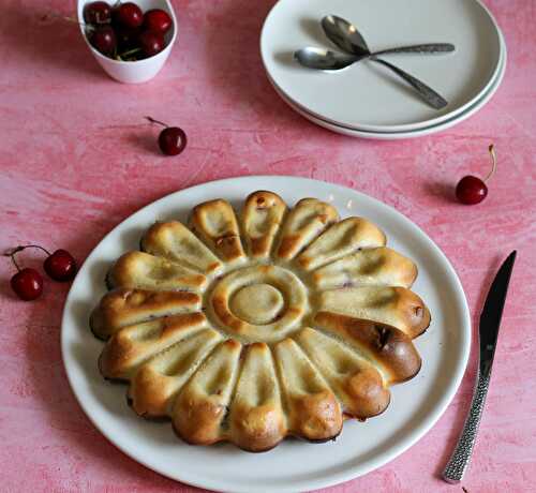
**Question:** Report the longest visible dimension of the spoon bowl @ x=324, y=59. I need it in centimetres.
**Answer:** Looks like 5.6 centimeters.

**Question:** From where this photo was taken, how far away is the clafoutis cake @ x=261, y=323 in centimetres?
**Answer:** About 85.3 centimeters from the camera.

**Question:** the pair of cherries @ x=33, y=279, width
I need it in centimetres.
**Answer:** roughly 5.1 centimeters

